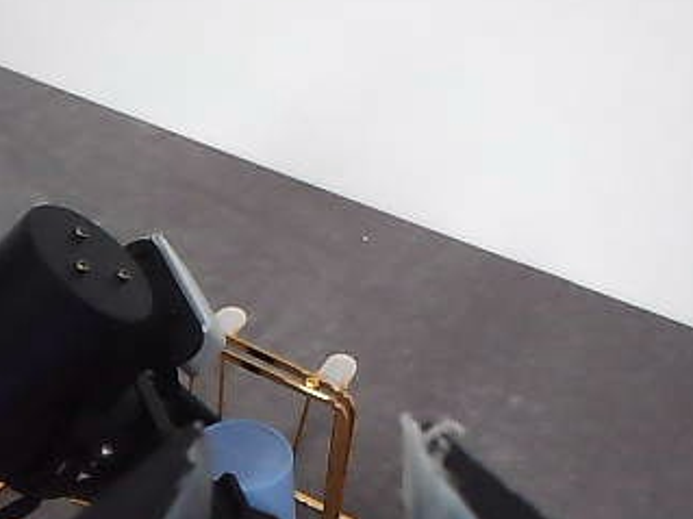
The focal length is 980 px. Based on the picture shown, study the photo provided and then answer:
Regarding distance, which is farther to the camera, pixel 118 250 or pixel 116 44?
pixel 116 44

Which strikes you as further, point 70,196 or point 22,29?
point 22,29

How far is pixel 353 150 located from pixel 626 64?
28.0 cm

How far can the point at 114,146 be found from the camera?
1013mm

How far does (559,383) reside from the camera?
0.809 m

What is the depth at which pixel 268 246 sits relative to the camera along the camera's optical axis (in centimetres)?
90.9

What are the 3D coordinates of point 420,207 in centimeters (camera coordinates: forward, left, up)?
(96.8, -7.3, 5.2)

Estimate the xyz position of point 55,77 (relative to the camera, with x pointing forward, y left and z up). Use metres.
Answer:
(1.087, 0.324, 0.204)

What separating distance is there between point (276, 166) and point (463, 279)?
24.1cm

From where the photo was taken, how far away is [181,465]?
0.367ft

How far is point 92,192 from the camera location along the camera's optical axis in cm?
93.9

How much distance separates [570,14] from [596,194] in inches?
6.50

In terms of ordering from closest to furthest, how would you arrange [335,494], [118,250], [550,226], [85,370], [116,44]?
[85,370], [118,250], [335,494], [550,226], [116,44]

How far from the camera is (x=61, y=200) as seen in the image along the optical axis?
92.1 centimetres

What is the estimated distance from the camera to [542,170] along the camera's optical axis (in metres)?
0.889

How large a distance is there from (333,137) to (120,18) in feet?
0.843

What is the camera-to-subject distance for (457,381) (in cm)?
79.2

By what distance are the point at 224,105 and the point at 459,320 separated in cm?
34.3

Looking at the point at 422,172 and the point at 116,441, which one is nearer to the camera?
the point at 116,441

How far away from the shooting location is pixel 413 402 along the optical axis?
2.515ft

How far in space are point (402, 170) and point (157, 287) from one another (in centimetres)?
58.3

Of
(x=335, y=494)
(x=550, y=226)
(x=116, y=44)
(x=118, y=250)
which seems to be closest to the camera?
(x=118, y=250)

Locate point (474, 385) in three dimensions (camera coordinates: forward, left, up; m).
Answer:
(0.792, -0.103, -0.102)
